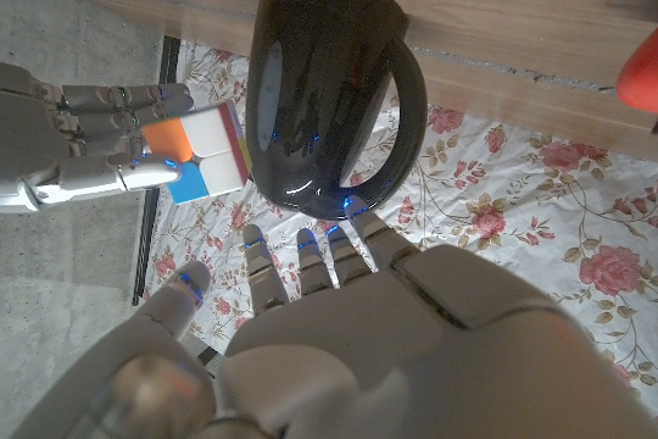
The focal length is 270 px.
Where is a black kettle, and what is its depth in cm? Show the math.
Position in the image: (330, 50)
Opposite edges: (246, 109), (425, 109)
Size in the image = 425 - 246 = 179 px
Physical size ≈ 17.6 cm
Depth = focal length * physical size / size in the image = 270 * 17.6 / 179 = 26.5 cm
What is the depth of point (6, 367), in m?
0.75
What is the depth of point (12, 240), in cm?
67.6
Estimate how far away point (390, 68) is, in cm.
26.9
